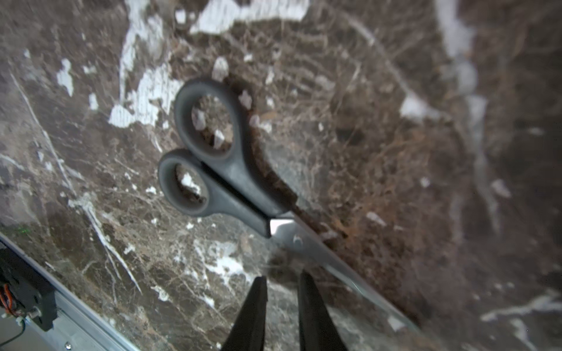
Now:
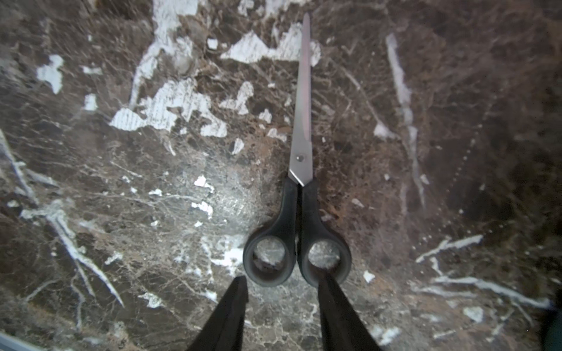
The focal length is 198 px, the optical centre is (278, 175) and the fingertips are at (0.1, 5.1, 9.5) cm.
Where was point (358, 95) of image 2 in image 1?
[371, 54]
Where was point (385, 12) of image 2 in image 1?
out of view
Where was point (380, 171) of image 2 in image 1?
[413, 172]
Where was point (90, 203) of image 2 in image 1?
[106, 197]
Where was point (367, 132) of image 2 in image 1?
[388, 112]
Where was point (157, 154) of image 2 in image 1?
[147, 151]
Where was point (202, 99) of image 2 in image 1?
[178, 86]
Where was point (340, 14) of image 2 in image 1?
out of view
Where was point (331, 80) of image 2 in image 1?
[327, 36]
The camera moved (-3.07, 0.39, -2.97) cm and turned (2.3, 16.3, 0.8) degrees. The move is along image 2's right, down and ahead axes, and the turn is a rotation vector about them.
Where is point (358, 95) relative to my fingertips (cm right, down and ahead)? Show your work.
Same point in image 1: (371, 54)
Lens distortion: small
Without the rotation = (371, 54) rotated by (-2.3, -16.3, -0.8) degrees = (306, 73)
Shift in x = 306 - 358 = -52 px
Pixels from centre = 306 - 278 = 28 px
Depth = (focal length * move right - pixels from centre * move ahead) / shift = (198 * (-3.07) - 28 * (-2.97)) / (-52) = (-607.86 - (-83.16)) / (-52) = -524.7 / (-52) = 10.1 cm
Right of the camera ~ 4.1 cm
Down from the camera ~ -3.8 cm
Offset = (right, down, depth) - fingertips = (4.1, -3.8, 10.1) - (0.1, 5.1, 9.5) = (4.0, -8.9, 0.6) cm
Between the fingers? no
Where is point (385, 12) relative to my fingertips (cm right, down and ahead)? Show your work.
Same point in image 1: out of view, so can't triangulate
Estimated depth ~ 9.3 cm
Right of the camera ~ 5.1 cm
Down from the camera ~ -7.2 cm
Offset = (right, down, depth) - fingertips = (5.1, -7.2, 9.3) - (0.1, 5.1, 9.5) = (5.0, -12.3, -0.2) cm
Between the fingers? no
